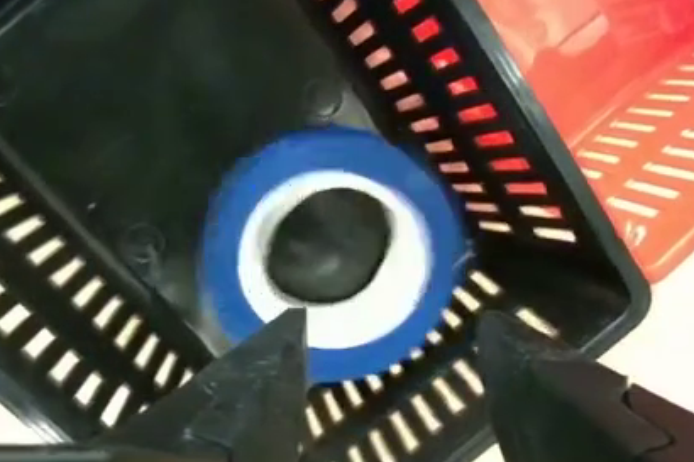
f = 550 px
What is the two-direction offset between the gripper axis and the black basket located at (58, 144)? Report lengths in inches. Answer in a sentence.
Go 3.3 inches left and 1.3 inches up.
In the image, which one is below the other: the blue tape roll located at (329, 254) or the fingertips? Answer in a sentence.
The fingertips appear below the blue tape roll located at (329, 254) in the image.
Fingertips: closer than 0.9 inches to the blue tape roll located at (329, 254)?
nope
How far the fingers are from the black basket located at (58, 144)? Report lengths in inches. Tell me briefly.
About 4.0 inches.
